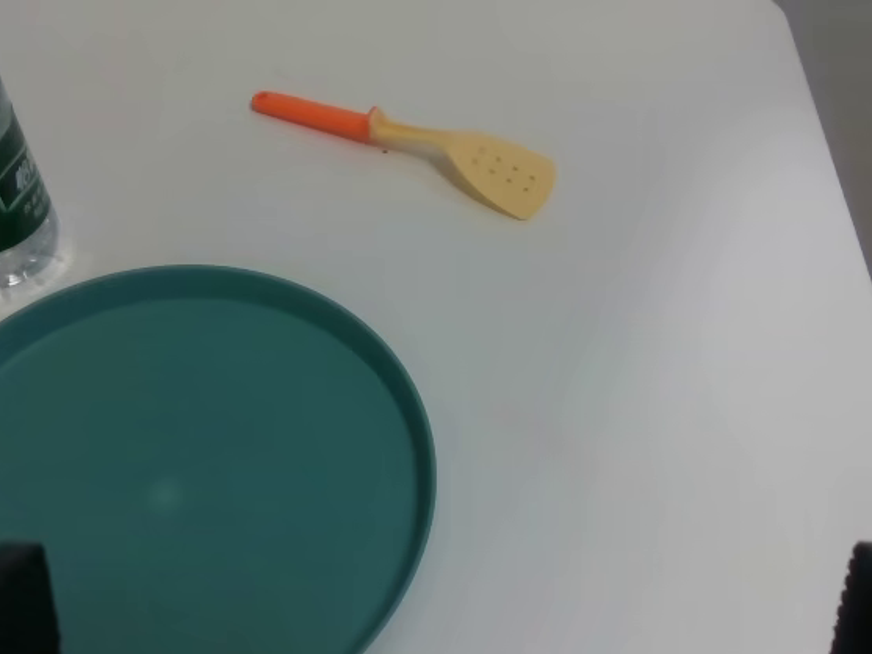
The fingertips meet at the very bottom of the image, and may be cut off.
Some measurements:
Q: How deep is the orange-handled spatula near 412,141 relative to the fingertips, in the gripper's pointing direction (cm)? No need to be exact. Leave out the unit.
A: 44
